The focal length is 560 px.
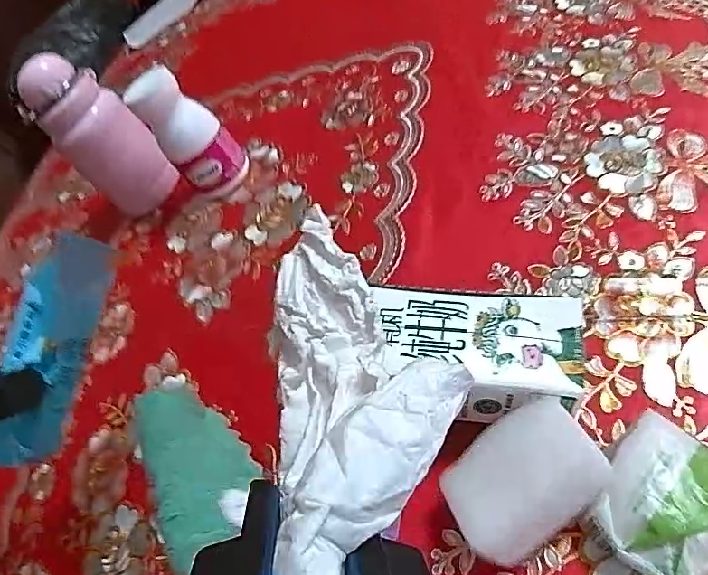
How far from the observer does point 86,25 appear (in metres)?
0.897

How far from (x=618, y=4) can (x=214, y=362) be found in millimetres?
426

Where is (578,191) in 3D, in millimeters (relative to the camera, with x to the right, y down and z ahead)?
(129, -58, 302)

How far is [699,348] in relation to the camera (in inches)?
8.81

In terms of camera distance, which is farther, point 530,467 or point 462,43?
point 462,43

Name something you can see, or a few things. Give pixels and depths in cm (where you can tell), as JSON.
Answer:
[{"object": "milk carton", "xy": [482, 349], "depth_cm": 21.7}, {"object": "round desk", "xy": [699, 277], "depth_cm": 24.2}, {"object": "crumpled white tissue", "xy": [346, 404]}, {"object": "folded white-and-green packet", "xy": [690, 513], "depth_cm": 16.8}, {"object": "white foam-like block", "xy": [527, 485], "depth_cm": 18.5}, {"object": "green fuzzy cloth", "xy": [193, 467], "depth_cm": 23.2}]

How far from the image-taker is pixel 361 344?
118 mm

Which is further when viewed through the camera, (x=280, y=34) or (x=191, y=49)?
(x=191, y=49)

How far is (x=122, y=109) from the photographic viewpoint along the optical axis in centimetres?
41.7

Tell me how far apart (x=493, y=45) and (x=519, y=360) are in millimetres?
305

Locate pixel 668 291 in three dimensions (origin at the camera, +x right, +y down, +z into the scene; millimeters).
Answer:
(156, -3, 245)

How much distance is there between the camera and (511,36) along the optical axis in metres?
0.411

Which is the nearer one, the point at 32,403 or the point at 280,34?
the point at 32,403

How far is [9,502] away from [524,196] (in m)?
0.419

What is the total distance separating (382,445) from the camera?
98 millimetres

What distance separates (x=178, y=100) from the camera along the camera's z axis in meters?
0.377

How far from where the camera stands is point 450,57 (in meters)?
0.424

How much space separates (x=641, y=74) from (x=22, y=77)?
455mm
